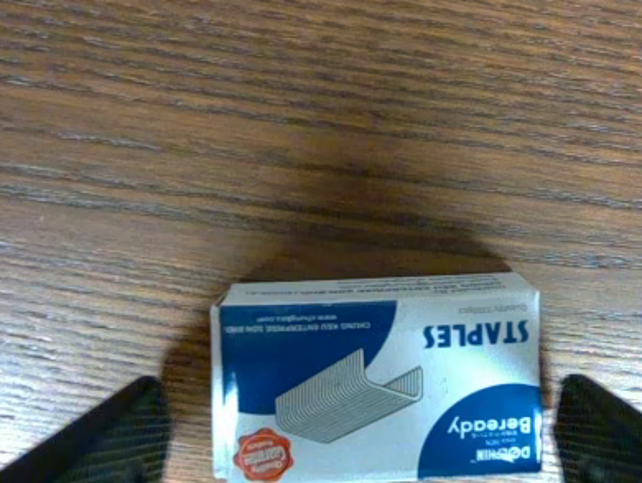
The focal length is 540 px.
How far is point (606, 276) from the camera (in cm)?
10.0
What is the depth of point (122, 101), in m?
0.093
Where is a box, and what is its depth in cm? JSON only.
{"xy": [376, 370], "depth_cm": 8.3}
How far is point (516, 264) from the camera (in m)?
0.099
